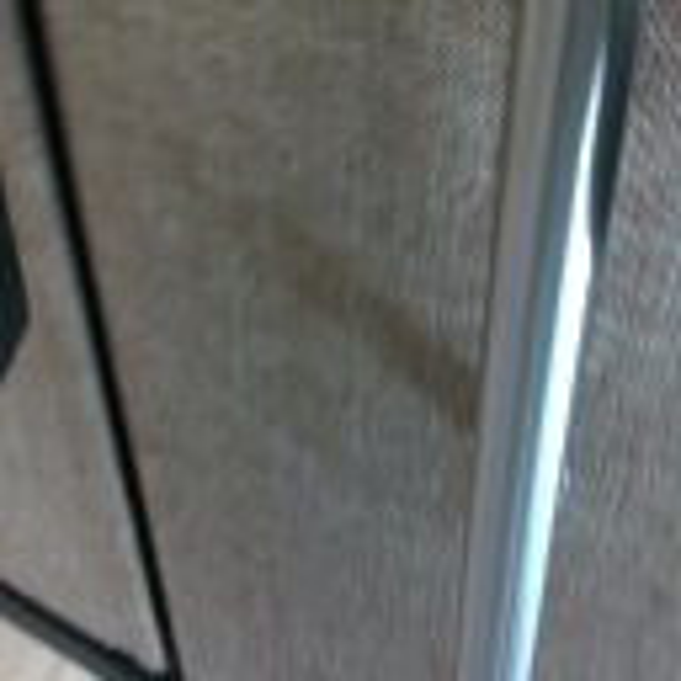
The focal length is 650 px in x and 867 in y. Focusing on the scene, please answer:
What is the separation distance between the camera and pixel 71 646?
23.9cm

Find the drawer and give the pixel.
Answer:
[295,321]

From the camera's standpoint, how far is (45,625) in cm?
24.1

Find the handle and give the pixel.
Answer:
(545, 348)
